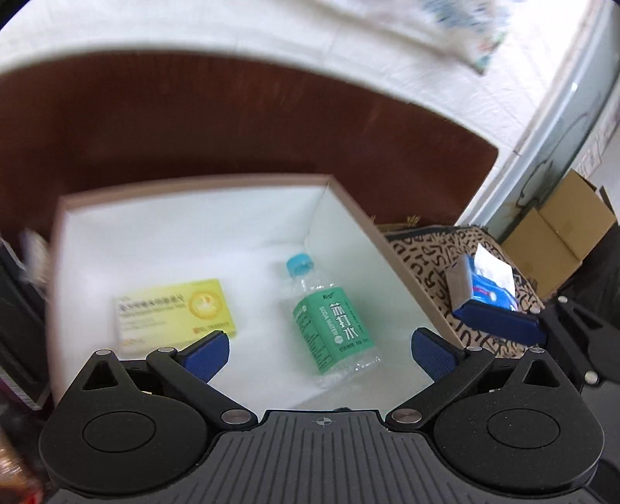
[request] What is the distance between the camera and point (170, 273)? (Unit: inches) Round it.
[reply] 11 in
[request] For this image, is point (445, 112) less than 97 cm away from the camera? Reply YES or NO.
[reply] YES
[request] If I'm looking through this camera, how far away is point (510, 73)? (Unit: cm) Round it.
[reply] 40 cm
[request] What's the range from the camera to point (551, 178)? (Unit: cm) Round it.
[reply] 105 cm
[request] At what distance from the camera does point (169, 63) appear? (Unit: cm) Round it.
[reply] 17 cm
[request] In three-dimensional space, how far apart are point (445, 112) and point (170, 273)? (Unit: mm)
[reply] 475 mm
